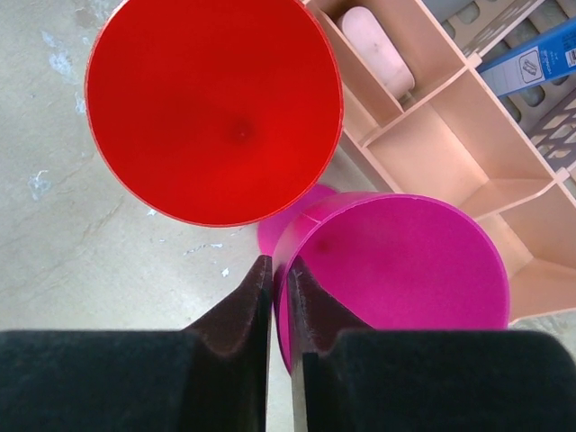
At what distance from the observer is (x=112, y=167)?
127 mm

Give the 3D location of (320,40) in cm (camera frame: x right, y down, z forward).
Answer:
(1.1, -5.7, 12.7)

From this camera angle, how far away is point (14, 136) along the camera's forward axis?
28.1 centimetres

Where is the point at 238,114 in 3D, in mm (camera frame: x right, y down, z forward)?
(-22, -45, 176)

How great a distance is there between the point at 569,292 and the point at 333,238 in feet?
0.590

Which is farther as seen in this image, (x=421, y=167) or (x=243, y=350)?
(x=421, y=167)

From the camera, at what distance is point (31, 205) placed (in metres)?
0.286

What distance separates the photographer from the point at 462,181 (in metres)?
0.277

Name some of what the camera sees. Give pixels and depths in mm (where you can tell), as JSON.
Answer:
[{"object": "blue box", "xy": [565, 45], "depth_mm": 166}, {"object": "magenta wine glass", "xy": [408, 261]}]

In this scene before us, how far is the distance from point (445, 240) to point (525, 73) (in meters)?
0.105

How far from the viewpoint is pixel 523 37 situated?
0.952 ft

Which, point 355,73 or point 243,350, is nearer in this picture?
point 243,350

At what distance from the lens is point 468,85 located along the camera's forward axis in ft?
0.708

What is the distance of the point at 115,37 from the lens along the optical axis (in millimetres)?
125

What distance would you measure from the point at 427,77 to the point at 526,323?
8.53 inches

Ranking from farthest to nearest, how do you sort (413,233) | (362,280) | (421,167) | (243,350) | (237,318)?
1. (421,167)
2. (362,280)
3. (413,233)
4. (237,318)
5. (243,350)

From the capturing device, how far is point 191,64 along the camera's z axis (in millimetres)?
151

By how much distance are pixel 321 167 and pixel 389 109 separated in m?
0.138
